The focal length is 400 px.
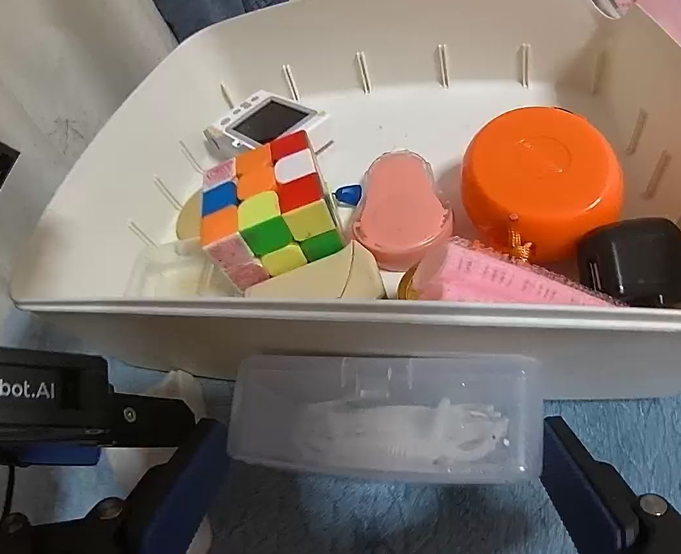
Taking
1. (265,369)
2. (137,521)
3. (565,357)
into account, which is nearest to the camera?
(137,521)

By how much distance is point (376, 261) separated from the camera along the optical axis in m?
0.18

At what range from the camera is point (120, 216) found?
212mm

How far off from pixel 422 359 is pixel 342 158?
176mm

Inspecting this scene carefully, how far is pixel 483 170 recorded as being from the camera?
0.518 ft

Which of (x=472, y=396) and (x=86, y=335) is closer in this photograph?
(x=472, y=396)

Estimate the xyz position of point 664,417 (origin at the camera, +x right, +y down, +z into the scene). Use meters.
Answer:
(0.128, 0.054, 0.113)

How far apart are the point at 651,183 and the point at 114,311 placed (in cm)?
24.6

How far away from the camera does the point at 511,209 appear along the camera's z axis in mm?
145

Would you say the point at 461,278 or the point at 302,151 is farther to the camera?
the point at 302,151

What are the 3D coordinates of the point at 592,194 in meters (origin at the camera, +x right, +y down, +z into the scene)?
(0.098, -0.035, 0.133)

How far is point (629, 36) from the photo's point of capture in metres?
0.16

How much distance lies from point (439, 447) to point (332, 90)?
27.5cm

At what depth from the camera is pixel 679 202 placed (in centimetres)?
13.6

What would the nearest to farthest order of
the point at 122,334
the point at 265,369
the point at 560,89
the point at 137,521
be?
the point at 137,521, the point at 265,369, the point at 122,334, the point at 560,89

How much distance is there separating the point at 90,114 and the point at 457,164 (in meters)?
0.49

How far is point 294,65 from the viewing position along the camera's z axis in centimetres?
27.5

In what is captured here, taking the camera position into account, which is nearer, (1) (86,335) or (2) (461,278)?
(2) (461,278)

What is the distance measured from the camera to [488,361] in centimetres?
9.2

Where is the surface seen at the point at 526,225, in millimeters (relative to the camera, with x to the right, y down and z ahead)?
(72, -21, 144)

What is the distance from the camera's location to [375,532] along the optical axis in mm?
125

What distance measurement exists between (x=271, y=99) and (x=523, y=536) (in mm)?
295

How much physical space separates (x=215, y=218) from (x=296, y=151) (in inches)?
1.81
